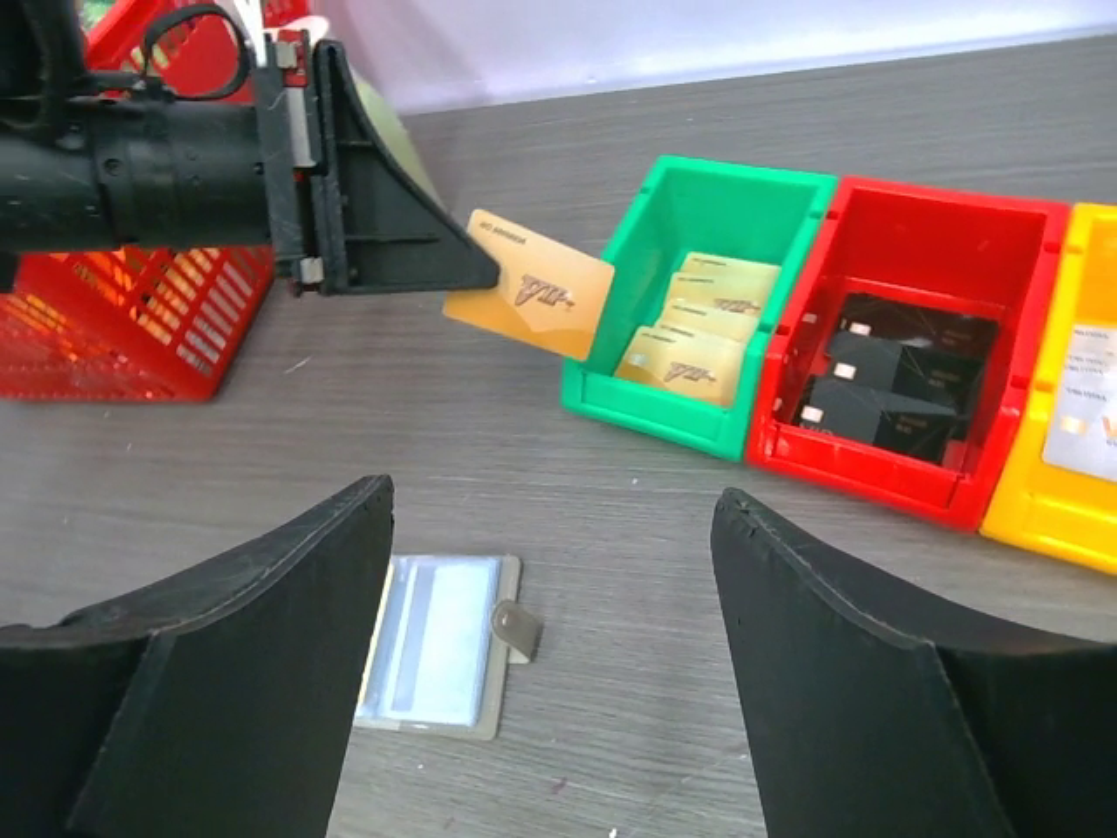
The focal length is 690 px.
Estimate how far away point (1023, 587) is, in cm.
34.0
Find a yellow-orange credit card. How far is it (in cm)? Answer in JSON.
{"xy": [545, 304], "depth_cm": 33.8}
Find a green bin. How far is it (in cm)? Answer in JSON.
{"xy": [730, 210], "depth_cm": 46.1}
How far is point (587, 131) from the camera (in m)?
0.626
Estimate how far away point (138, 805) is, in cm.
6.7
